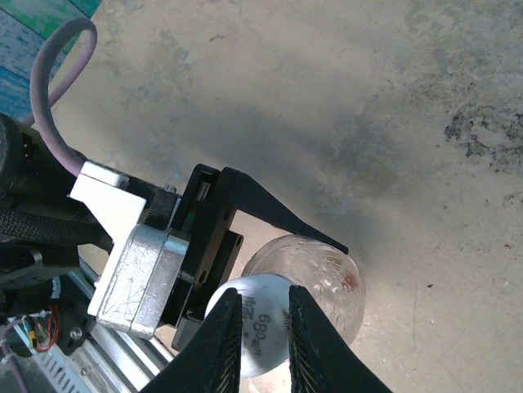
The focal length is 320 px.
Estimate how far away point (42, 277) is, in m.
0.247
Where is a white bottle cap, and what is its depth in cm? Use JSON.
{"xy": [260, 327], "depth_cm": 9.4}
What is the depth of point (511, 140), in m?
0.313
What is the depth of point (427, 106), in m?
0.344
